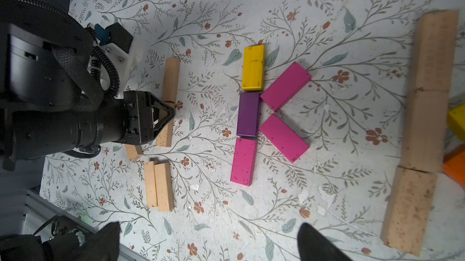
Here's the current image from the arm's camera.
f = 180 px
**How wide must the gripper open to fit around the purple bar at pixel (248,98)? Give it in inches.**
1.1 inches

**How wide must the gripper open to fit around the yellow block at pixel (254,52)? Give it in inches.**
1.1 inches

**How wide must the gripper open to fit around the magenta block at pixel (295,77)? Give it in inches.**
1.2 inches

